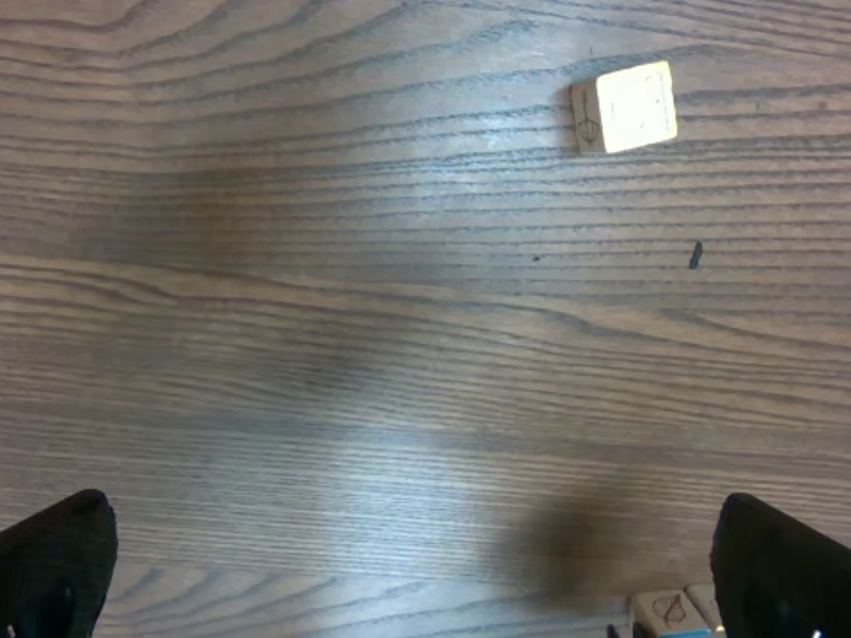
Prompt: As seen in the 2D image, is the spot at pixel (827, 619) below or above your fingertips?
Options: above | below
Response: below

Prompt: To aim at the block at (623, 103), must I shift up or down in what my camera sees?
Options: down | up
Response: up

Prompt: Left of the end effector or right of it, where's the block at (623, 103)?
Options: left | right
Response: right

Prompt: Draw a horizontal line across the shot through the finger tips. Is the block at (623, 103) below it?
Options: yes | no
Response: no

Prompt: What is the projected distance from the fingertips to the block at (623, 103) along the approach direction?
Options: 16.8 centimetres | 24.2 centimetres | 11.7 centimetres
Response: 16.8 centimetres

